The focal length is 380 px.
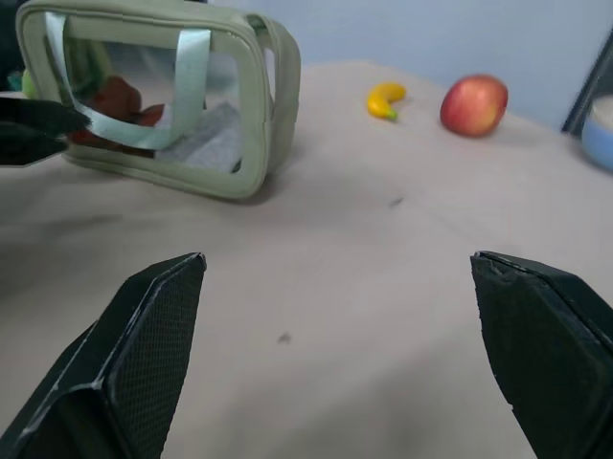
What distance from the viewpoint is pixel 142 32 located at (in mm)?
308

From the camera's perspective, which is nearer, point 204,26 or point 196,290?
point 196,290

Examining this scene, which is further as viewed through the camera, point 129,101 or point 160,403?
point 129,101

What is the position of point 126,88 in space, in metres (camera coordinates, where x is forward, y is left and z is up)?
(0.397, 0.186, 0.151)

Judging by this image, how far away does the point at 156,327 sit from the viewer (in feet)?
0.229

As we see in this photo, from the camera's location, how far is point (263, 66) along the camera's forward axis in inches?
12.01

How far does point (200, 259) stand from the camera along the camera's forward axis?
98 mm

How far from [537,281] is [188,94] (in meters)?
0.307

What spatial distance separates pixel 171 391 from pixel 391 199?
13.58 inches

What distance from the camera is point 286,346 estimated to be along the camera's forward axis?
0.736 feet

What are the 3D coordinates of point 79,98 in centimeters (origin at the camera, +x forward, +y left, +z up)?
(36.0, 21.4, 12.7)

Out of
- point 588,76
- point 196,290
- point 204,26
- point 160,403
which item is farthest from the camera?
point 588,76

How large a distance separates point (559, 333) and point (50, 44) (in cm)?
42.6

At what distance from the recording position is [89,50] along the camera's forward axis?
14.22 inches

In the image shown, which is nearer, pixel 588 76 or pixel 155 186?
pixel 155 186

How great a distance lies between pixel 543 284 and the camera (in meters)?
0.072

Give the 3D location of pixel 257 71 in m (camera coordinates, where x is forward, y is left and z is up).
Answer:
(0.303, 0.036, 0.128)

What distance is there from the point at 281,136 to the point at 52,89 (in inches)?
8.83

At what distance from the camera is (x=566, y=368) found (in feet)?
0.207

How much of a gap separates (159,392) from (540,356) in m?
0.071

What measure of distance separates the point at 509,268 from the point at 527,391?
0.083ft

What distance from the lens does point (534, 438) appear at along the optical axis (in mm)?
72

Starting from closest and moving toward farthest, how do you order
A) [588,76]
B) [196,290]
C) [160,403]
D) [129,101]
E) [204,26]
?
[160,403] < [196,290] < [204,26] < [129,101] < [588,76]
